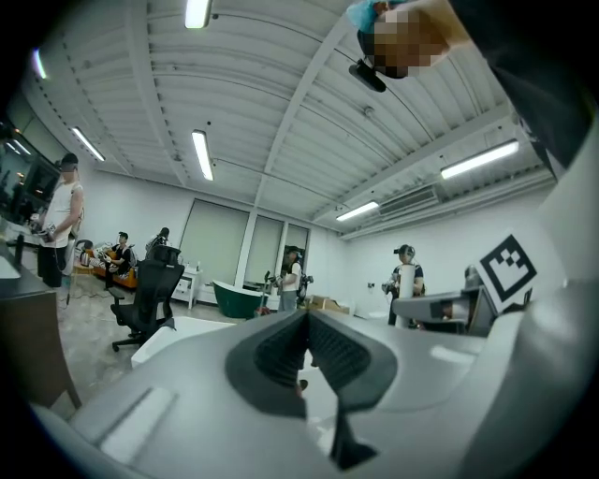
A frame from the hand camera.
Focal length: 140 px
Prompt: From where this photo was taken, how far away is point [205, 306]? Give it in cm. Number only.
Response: 267.6

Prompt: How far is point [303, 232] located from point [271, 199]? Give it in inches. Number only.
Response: 54.0

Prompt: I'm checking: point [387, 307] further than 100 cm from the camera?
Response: Yes.

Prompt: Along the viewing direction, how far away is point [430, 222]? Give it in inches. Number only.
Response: 93.3

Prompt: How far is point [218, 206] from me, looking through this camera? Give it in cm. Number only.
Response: 333.2

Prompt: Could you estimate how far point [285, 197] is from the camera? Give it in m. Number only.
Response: 3.327

